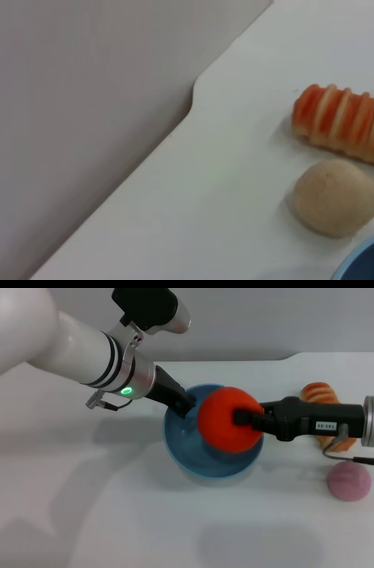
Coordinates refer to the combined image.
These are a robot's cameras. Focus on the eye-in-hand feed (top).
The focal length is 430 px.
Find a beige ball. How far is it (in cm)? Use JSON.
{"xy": [336, 196], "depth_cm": 31.2}
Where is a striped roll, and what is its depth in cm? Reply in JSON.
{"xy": [361, 127], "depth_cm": 36.2}
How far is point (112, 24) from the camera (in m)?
0.330
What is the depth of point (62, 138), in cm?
33.9
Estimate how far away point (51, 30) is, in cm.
28.5
